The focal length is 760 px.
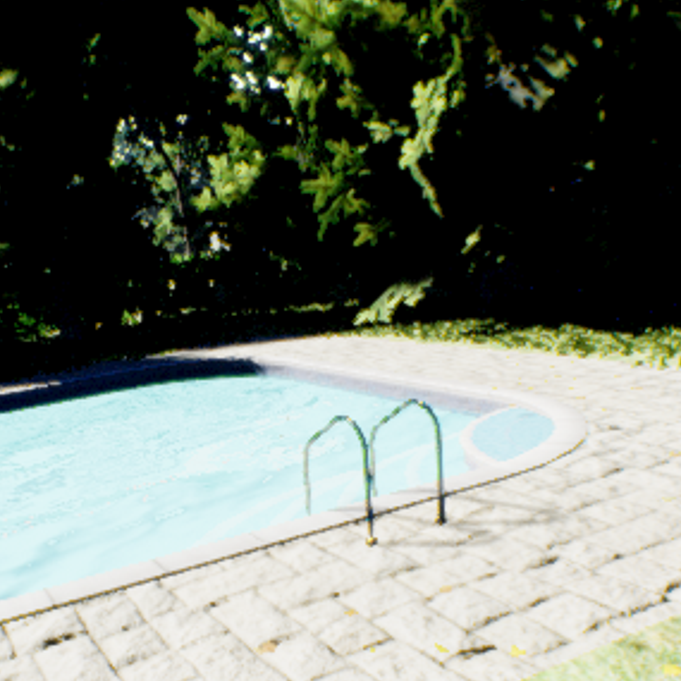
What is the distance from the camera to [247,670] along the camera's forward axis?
4.01 m

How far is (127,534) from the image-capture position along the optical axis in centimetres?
1196

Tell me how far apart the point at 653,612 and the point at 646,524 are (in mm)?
1407

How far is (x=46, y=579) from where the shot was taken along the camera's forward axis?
34.3ft

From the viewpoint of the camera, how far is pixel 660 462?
7.35 meters

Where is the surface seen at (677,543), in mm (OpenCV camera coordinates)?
(2219, 1427, 5550)

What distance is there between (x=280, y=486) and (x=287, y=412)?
198cm

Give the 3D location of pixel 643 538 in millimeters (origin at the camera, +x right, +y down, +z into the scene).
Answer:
(2048, 1428, 5653)

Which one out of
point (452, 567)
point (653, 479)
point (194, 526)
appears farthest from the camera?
point (194, 526)

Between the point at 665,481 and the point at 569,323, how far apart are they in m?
9.72

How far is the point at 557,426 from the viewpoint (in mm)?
8640

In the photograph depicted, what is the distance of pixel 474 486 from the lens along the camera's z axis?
6.90 meters

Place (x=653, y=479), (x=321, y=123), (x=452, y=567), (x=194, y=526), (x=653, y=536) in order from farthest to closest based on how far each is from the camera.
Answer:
1. (x=321, y=123)
2. (x=194, y=526)
3. (x=653, y=479)
4. (x=653, y=536)
5. (x=452, y=567)

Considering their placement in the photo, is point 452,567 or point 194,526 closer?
point 452,567

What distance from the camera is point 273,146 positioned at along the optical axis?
21.4m

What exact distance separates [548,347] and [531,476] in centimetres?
679

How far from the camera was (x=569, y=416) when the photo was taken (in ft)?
29.6

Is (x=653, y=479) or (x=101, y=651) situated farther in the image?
(x=653, y=479)

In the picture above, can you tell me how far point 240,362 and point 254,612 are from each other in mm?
11068

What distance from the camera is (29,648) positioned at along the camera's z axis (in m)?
4.27

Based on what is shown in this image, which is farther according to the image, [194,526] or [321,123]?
[321,123]

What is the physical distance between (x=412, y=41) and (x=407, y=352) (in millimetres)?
6368

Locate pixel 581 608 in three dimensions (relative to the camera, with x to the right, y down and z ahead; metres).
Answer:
(1.38, 1.61, 4.66)
